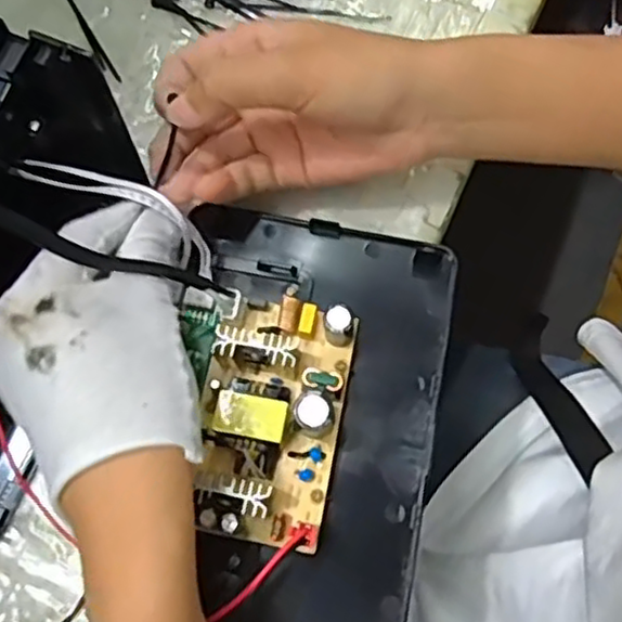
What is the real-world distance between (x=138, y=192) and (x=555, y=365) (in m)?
0.358

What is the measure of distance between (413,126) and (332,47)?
0.048 m

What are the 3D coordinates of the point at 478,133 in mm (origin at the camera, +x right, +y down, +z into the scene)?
(74, -78, 331)

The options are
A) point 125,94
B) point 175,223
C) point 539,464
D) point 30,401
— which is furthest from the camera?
point 539,464

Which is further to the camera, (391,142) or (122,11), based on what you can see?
(122,11)

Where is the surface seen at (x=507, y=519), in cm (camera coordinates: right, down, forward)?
(12.0, 12.7, 46.7)

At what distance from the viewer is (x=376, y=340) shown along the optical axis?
1.128 ft

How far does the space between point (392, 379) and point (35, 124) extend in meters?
0.183

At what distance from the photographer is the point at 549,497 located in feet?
1.484

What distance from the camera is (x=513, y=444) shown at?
500 mm

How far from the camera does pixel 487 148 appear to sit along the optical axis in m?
0.340

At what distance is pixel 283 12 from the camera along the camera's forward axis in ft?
1.331

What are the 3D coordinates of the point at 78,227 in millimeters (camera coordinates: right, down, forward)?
(-89, -32, 293)

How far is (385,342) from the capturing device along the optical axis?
343 millimetres

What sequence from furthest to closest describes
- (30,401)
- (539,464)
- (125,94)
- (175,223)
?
1. (539,464)
2. (125,94)
3. (175,223)
4. (30,401)

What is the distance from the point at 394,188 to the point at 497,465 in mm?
221

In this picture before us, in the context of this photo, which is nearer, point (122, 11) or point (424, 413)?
point (424, 413)

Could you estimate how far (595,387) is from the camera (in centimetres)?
51.0

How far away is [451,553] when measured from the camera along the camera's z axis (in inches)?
19.20

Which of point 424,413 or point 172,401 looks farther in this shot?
point 424,413

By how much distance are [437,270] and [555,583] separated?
0.179m

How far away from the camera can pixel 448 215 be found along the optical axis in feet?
1.224

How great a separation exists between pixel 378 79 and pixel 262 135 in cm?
6.6
